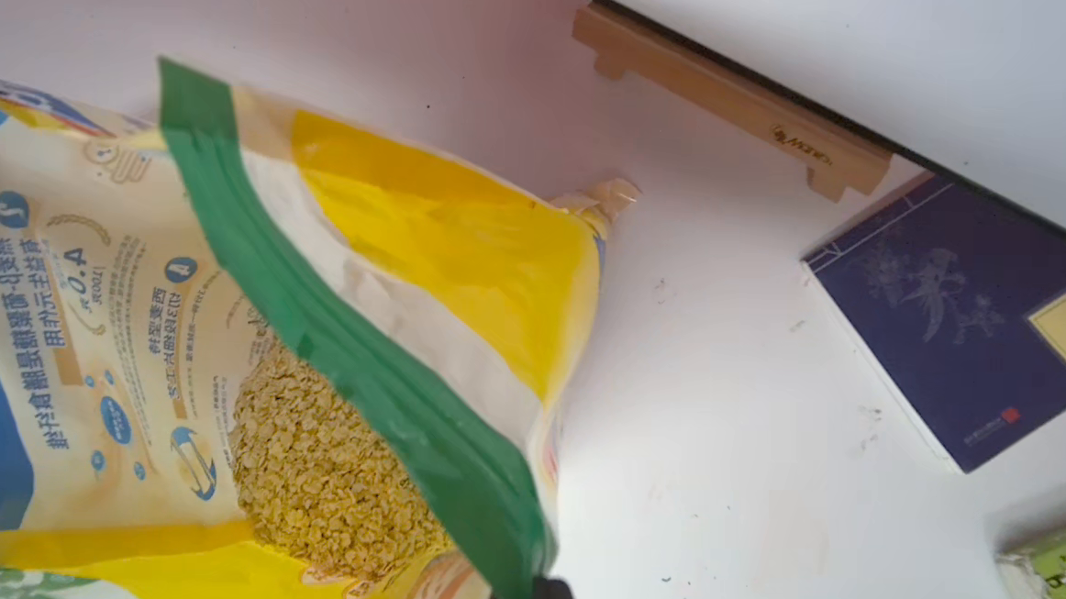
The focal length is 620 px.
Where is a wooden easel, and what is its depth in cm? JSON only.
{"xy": [849, 164], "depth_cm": 32.5}
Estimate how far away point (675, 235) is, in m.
0.39
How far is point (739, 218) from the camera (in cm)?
38.1
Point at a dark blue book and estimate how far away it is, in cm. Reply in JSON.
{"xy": [995, 320], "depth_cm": 33.5}
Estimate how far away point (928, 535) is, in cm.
32.5
